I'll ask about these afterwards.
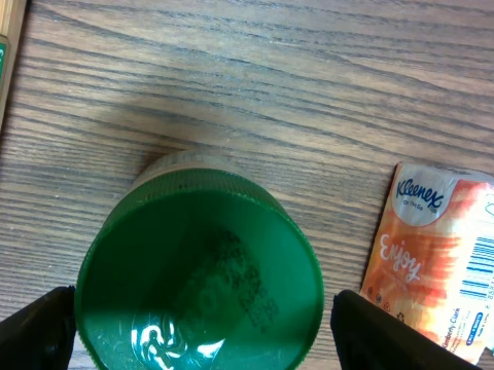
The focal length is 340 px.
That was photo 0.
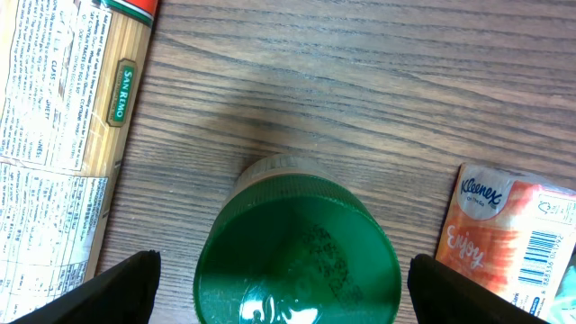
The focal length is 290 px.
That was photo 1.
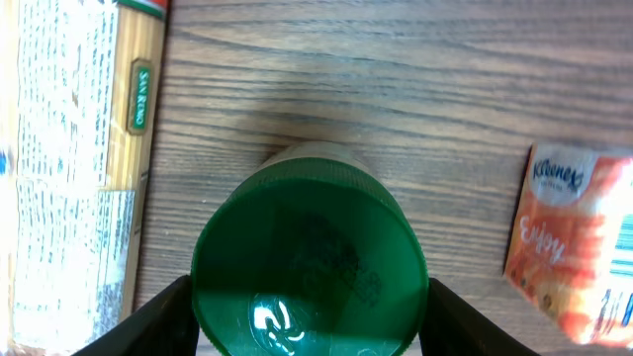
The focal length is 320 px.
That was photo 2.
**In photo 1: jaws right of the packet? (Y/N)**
N.

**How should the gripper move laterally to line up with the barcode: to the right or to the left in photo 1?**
Right.

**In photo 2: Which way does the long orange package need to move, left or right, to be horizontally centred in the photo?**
Left.

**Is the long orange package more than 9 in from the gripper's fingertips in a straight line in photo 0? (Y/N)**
N.

